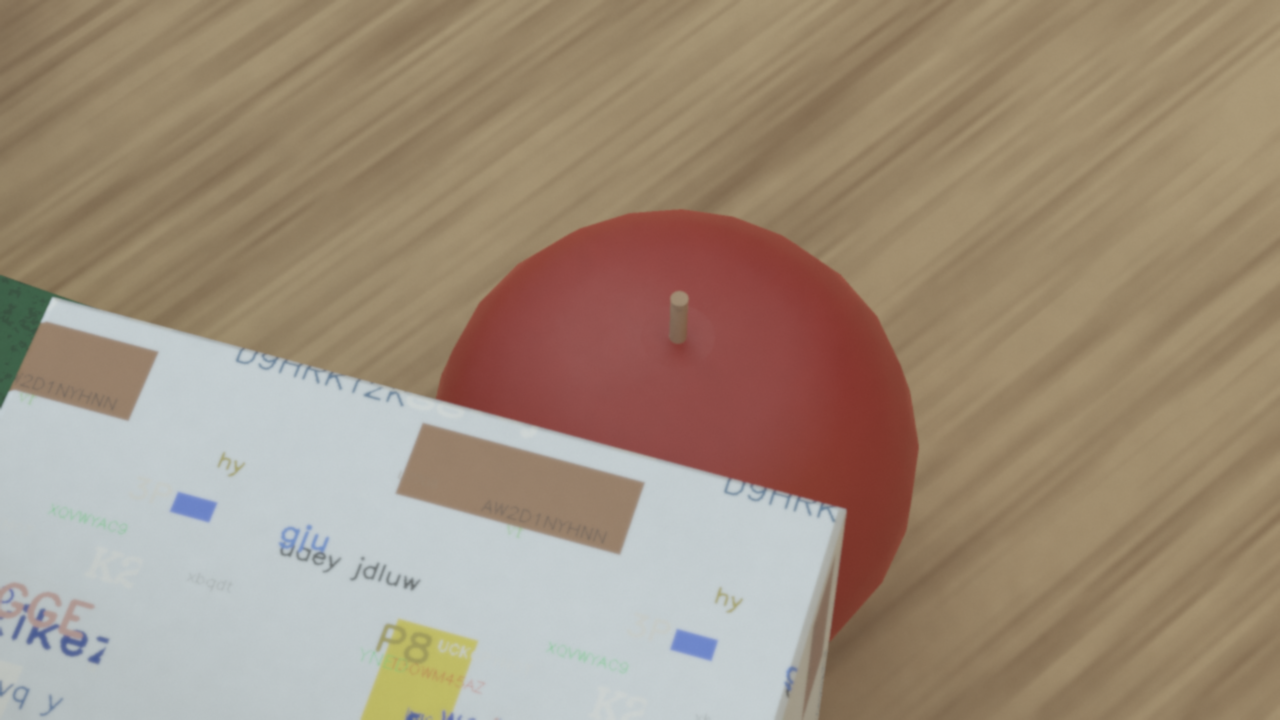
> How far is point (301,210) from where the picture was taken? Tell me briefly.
The camera depth at point (301,210) is 57.3 cm.
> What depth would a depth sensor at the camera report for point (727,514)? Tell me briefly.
In camera coordinates, point (727,514) has a depth of 37.7 cm.
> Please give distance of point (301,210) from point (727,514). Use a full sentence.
The direct distance between point (301,210) and point (727,514) works out to 21.1 cm.
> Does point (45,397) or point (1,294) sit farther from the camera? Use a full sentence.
Between point (45,397) and point (1,294), the more distant from the lens is point (1,294).
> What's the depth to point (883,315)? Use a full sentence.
In this image, the depth of point (883,315) is roughly 56.4 cm.
